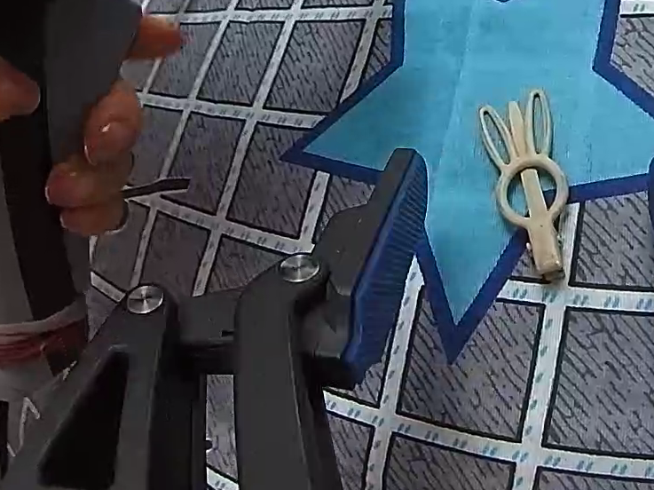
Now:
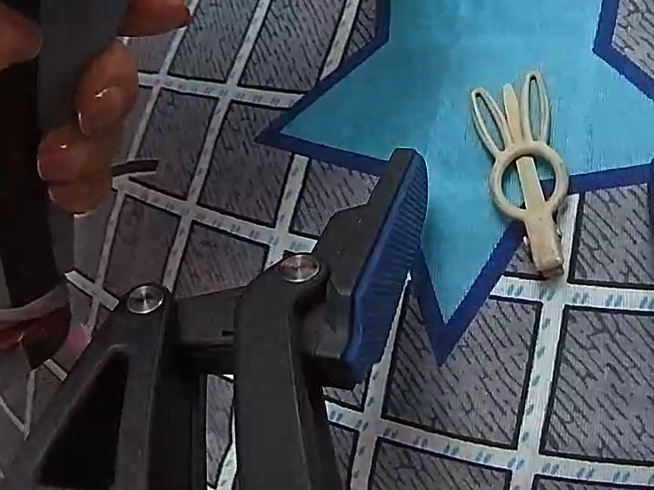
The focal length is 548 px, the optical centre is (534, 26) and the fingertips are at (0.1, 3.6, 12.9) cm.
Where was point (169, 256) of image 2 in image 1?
[199, 267]
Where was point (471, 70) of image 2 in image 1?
[479, 89]
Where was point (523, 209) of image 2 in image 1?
[527, 217]
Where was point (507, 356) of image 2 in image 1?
[512, 354]
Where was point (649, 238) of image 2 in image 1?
[645, 243]
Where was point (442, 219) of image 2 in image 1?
[452, 228]
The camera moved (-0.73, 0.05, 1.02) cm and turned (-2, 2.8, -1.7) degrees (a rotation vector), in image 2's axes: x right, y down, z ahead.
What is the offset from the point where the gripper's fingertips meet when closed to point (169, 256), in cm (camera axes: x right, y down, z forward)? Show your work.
Match in image 1: (199, 267)
Lens distortion: large, but it mostly cancels out here
With the camera's turn undone = (199, 267) rotated by (2, -2.8, 1.7) degrees = (159, 241)
Parallax in y = 241 - 256 = -15 px
Pixels from centre = 241 - 26 = 215 px
Depth = (focal length · move down - pixels from centre · move ahead) / parallax = (548 · 0.05 - 215 · 1.02) / (-15) = (27.4 - 219.3) / (-15) = -191.9 / (-15) = 12.8 cm
Right of the camera ≈ -11.1 cm
Down from the camera ≈ 7.0 cm
From the fingertips = (right, down, depth) - fingertips = (-11.1, 7.0, 12.8) - (0.1, 3.6, 12.9) = (-11.2, 3.4, -0.1) cm
Would the fingertips close on that exact spot? no
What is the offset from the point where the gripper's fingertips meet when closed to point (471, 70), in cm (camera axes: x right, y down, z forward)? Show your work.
Match in image 1: (479, 89)
Lens distortion: small
With the camera's turn undone = (479, 89) rotated by (2, -2.8, 1.7) degrees = (450, 68)
Parallax in x = 450 - 471 = -21 px
Pixels from centre = 450 - 534 = -84 px
Depth = (focal length · move right - pixels from centre · move ahead) / parallax = (548 · (-0.73) - (-84) · 1.02) / (-21) = (-400.04 - (-85.68)) / (-21) = -314.36 / (-21) = 15.0 cm
Right of the camera = (x - centre x) · depth / focal length = (471 - 534) · 15.0 / 548 = -1.7 cm
Down from the camera = (y - centre y) · depth / focal length = (70 - 26) · 15.0 / 548 = 1.2 cm
From the fingertips = (right, down, depth) - fingertips = (-1.7, 1.2, 15.0) - (0.1, 3.6, 12.9) = (-1.8, -2.4, 2.1) cm
Would the fingertips close on that exact spot? no
